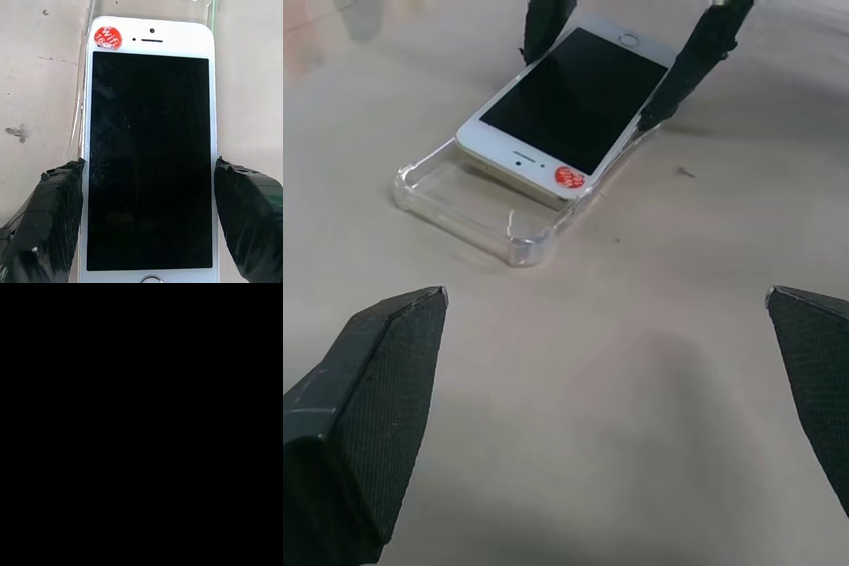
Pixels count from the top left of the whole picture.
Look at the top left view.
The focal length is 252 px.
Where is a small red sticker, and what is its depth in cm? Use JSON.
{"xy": [105, 37], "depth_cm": 10.0}
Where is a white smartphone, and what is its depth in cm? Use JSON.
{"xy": [150, 165], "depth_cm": 9.6}
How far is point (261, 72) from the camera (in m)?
0.116
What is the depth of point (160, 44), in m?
0.102
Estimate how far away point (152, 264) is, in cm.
9.3
